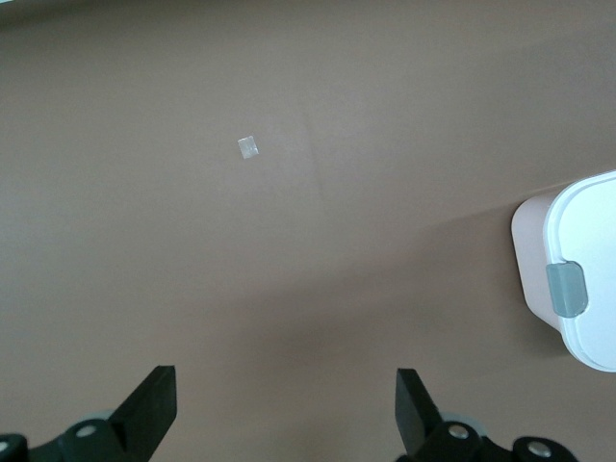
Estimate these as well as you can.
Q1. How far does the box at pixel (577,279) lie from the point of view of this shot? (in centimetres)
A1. Approx. 43.0 cm

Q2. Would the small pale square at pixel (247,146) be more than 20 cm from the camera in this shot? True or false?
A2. True

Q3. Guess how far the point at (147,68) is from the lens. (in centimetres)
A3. Approx. 55.2 cm

